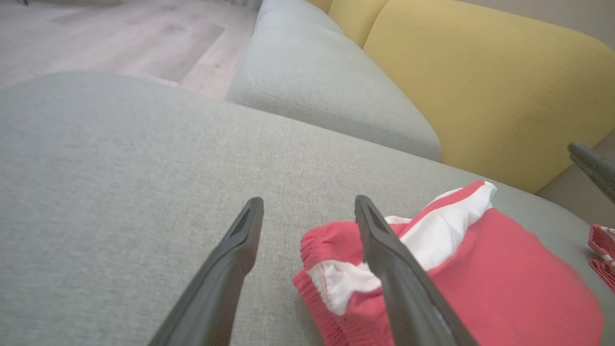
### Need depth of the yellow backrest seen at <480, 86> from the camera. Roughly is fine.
0.60 meters.

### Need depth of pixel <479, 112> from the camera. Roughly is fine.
0.59 meters.

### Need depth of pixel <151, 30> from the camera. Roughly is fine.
1.36 meters.

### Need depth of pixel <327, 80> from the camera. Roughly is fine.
0.57 meters.

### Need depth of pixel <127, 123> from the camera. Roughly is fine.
0.22 meters.

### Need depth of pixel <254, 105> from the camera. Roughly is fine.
0.48 meters.

